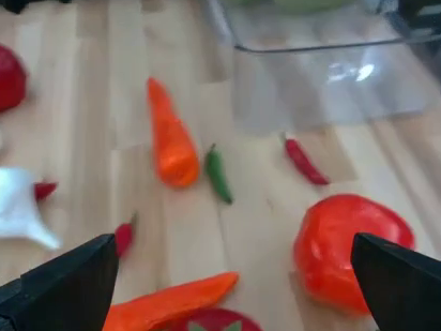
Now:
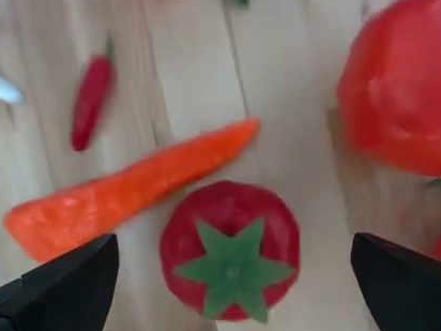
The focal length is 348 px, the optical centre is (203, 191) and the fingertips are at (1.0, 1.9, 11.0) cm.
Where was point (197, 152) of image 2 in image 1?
[189, 293]
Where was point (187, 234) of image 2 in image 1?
out of view
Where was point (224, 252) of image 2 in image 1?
out of view
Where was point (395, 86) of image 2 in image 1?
[327, 243]
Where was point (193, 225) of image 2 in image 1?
[186, 329]
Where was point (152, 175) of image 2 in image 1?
[153, 307]
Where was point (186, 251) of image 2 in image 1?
out of view
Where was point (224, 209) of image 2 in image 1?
[211, 319]
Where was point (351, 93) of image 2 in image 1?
[301, 253]
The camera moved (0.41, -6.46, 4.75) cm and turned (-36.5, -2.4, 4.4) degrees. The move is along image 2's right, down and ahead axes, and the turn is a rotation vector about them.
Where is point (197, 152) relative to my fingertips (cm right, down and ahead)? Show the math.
In image 1: (189, 293)
Lens distortion: small
With the camera's turn undone = (189, 293) rotated by (36.5, 2.4, -4.4) degrees = (203, 64)
Disparity in y = 64 - 152 = -88 px
Pixels from centre = 64 - 191 = -127 px
Depth = (focal length × move down - pixels from centre × move ahead) / disparity = (348 × (-6.46) - (-127) × 4.75) / (-88) = (-2248.08 - (-603.25)) / (-88) = -1644.83 / (-88) = 18.7 cm
Right of the camera = (x - centre x) × depth / focal length = (197 - 203) × 18.7 / 348 = -0.3 cm
Down from the camera = (y - centre y) × depth / focal length = (152 - 191) × 18.7 / 348 = -2.1 cm
From the fingertips = (right, down, depth) - fingertips = (-0.3, -2.1, 18.7) - (1.0, 1.9, 11.0) = (-1.3, -4.0, 7.7) cm
Between the fingers? no
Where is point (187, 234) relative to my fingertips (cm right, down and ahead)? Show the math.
In image 1: out of view, so can't triangulate
Depth ≈ 15.2 cm
Right of the camera = (x - centre x) × depth / focal length = (187 - 203) × 15.2 / 348 = -0.7 cm
Down from the camera = (y - centre y) × depth / focal length = (234 - 191) × 15.2 / 348 = 1.9 cm
From the fingertips = (right, down, depth) - fingertips = (-0.7, 1.9, 15.2) - (1.0, 1.9, 11.0) = (-1.7, 0.0, 4.2) cm
Between the fingers? no
